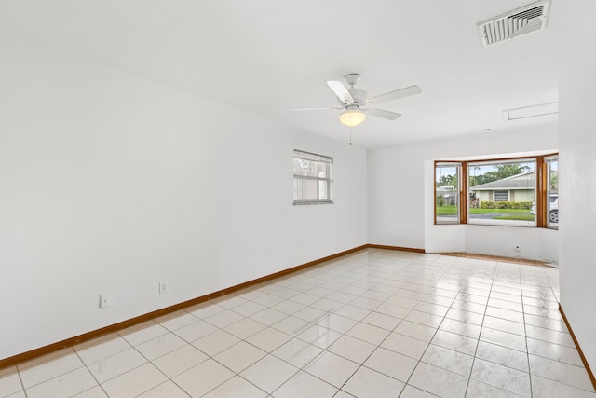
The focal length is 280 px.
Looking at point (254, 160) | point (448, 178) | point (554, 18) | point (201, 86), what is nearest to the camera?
point (554, 18)

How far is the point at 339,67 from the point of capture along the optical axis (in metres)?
2.66

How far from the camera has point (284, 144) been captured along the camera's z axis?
4.64 meters

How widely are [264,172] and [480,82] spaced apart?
9.60 feet

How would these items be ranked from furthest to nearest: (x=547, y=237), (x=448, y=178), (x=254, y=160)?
1. (x=448, y=178)
2. (x=547, y=237)
3. (x=254, y=160)

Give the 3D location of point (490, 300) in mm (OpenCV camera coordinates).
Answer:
(2396, 1265, 3463)

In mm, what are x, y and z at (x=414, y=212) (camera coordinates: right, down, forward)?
(2659, 297, 6324)

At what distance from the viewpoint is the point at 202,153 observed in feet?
11.4

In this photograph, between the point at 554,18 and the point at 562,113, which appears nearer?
the point at 554,18

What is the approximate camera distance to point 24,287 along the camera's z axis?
7.32ft

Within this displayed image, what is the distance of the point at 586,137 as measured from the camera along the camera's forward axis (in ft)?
6.49

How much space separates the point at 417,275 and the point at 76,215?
4.60m

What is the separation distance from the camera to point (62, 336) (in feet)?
7.93

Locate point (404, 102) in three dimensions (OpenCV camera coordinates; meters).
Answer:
(1.38, -1.25, 3.59)

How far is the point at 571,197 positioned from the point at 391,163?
14.0ft

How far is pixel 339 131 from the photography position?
5125 millimetres

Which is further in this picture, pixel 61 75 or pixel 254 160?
pixel 254 160

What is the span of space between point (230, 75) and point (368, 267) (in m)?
3.95

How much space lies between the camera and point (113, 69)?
271cm

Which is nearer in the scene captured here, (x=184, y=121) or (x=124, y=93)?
(x=124, y=93)

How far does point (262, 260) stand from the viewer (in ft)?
14.0

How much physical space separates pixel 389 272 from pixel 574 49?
3571 mm

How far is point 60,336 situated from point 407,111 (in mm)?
4626
